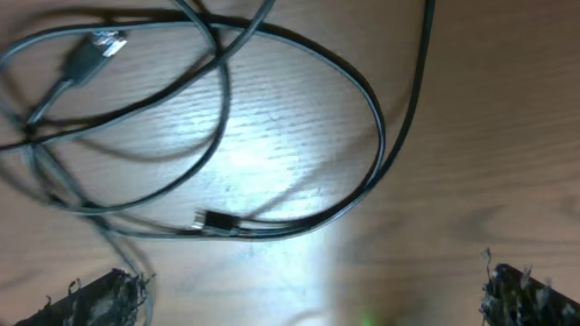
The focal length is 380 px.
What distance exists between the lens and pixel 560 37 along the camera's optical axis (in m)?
0.21

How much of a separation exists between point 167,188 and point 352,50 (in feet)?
0.49

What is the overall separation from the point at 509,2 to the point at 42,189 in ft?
1.01

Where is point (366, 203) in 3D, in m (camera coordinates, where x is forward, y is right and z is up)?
(0.274, 0.056, -0.029)

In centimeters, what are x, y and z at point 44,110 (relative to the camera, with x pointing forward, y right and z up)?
(22.3, -14.2, 3.1)

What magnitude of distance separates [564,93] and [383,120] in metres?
0.12

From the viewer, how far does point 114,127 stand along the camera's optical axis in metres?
0.23

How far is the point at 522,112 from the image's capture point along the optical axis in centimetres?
23.9

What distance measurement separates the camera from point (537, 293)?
0.07 metres

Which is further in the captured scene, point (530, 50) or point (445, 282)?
point (445, 282)

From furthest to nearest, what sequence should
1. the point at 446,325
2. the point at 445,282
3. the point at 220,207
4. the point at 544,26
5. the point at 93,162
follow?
the point at 446,325, the point at 445,282, the point at 220,207, the point at 93,162, the point at 544,26

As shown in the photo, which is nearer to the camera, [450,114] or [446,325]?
[450,114]

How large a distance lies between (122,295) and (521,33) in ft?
0.77

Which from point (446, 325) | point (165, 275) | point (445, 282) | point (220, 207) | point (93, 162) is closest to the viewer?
point (93, 162)

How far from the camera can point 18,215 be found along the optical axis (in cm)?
26.5

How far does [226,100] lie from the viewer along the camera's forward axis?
0.743ft

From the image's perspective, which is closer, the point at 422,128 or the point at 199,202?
the point at 422,128

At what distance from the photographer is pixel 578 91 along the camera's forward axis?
0.764 ft

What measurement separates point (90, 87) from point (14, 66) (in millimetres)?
39

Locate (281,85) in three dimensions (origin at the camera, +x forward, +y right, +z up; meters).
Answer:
(0.223, -0.005, 0.045)

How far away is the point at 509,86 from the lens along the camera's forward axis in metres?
0.23

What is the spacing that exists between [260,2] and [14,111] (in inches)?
6.18

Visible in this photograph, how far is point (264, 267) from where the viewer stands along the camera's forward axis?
30.6 cm
